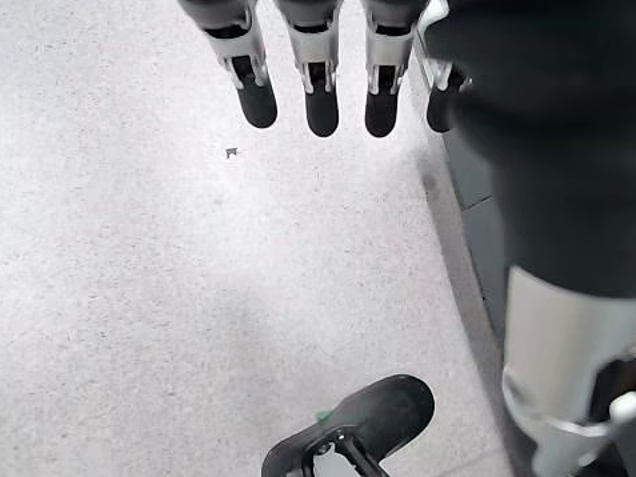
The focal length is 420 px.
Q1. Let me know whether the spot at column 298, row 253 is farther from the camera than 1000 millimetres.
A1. no

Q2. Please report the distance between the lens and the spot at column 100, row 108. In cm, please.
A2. 50.5 centimetres

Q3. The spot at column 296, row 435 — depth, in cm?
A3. 43.0 centimetres

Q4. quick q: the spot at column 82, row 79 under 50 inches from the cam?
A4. yes

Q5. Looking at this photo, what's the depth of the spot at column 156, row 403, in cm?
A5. 42.8 centimetres

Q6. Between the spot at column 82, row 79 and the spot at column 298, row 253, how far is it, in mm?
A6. 309 millimetres

